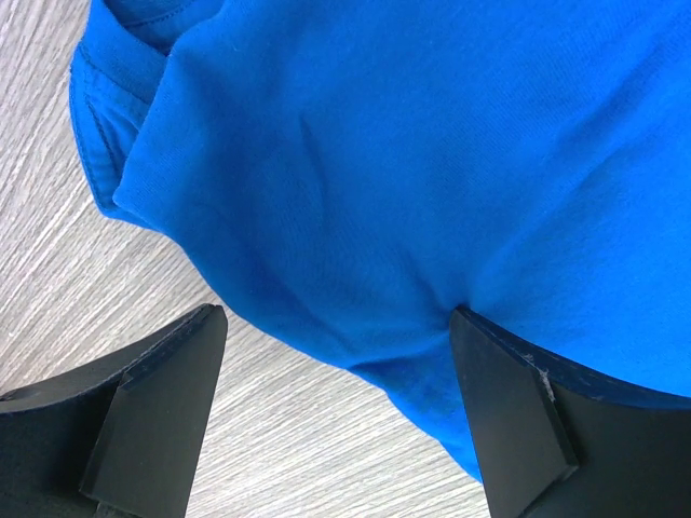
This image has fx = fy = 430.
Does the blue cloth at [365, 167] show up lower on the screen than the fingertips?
no
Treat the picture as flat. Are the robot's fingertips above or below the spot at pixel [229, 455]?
above
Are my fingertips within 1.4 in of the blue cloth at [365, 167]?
no
